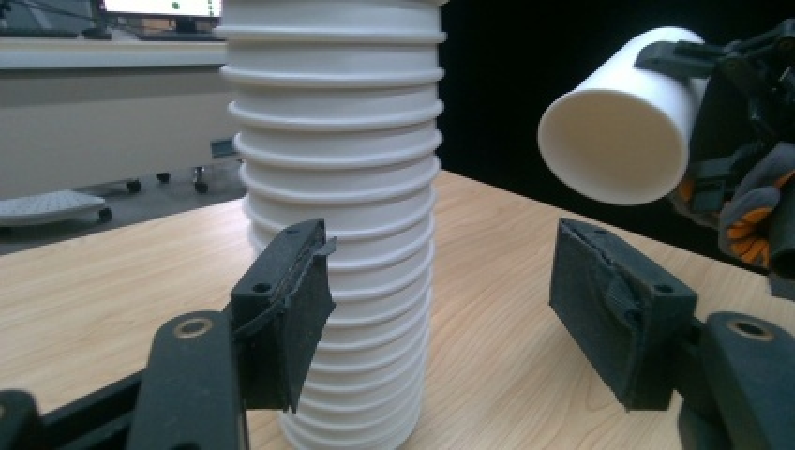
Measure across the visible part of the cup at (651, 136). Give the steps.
Physical size ~ 8.0 cm
Edges: (598, 70), (683, 176)
Apparent size = sqrt((683 - 598)**2 + (176 - 70)**2) = 136 px
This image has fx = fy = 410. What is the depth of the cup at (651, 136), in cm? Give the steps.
Depth = focal length * physical size / apparent size = 410 * 8.0 / 136 = 24.1 cm
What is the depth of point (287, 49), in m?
0.132
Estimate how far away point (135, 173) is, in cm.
136.5
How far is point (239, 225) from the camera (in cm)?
46.9
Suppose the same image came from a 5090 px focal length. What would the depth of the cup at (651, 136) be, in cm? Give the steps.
Depth = focal length * physical size / apparent size = 5090 * 8.0 / 136 = 299.4 cm
